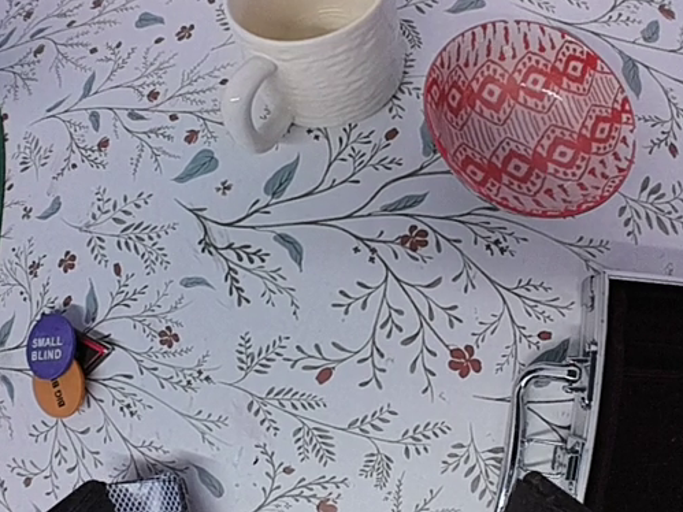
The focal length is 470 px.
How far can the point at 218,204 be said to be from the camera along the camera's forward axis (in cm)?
29.1

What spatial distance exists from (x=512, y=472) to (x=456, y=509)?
0.038 metres

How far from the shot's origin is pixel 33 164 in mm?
324

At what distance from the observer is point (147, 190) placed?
0.987 feet

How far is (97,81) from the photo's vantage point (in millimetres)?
331

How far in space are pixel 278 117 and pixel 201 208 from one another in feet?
0.253

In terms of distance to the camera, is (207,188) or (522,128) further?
(207,188)

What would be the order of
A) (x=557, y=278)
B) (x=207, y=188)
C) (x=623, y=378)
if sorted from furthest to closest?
1. (x=207, y=188)
2. (x=557, y=278)
3. (x=623, y=378)

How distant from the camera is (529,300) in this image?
25.3cm

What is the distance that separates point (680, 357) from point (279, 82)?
0.913ft

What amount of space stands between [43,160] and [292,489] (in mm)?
315

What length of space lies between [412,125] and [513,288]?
0.117 meters

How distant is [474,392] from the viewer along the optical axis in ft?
0.808

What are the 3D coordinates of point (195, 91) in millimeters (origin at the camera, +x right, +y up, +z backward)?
(-105, 121, -313)

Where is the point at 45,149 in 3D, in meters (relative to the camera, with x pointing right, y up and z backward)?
(-0.242, 0.090, -0.325)

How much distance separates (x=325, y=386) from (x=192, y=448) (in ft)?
0.304

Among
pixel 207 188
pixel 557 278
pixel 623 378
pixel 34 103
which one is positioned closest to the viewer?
pixel 623 378

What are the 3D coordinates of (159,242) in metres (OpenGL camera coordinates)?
(-0.119, 0.009, -0.291)

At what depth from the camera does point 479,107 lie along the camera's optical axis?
0.871ft

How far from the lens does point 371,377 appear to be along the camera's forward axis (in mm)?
256

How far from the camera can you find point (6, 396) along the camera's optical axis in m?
0.284

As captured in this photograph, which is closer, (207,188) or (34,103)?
(207,188)

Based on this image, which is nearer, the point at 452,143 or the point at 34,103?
the point at 452,143
